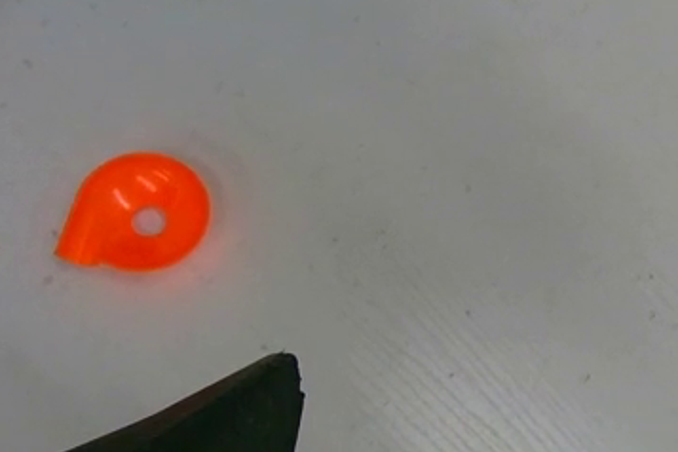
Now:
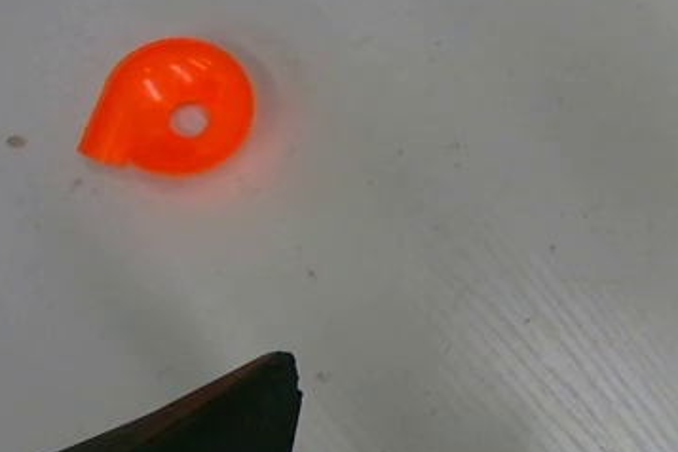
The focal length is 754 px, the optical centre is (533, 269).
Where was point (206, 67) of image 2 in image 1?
[166, 176]
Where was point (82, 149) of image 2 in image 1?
[58, 251]
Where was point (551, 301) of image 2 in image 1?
[470, 356]
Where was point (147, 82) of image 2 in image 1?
[115, 191]
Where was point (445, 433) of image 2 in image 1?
out of view
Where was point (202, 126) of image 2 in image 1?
[160, 227]
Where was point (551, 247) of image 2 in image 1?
[467, 312]
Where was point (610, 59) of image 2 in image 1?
[506, 153]
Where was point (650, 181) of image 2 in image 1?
[545, 252]
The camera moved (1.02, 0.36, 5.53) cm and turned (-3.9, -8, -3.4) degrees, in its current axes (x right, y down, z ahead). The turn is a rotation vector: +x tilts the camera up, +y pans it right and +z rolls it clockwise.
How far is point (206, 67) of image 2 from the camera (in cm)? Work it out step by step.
Match in image 1: (166, 176)
Lens distortion: small
Corrected for the turn = (166, 176) rotated by (3.9, 8, 3.4) degrees = (293, 112)
Parallax in x = 293 − 206 = 87 px
Pixels from centre = 293 − 533 = -240 px
Depth = (focal length × move right − pixels from centre × move ahead) ÷ parallax = (754 × 1.02 − (-240) × 5.53) ÷ 87 = (769.08 − (-1327.2)) ÷ 87 = 2096.28 ÷ 87 = 24.1 cm
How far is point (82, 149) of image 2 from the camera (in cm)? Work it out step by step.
Match in image 1: (58, 251)
Lens distortion: too large to triangulate
Depth ≈ 23.5 cm
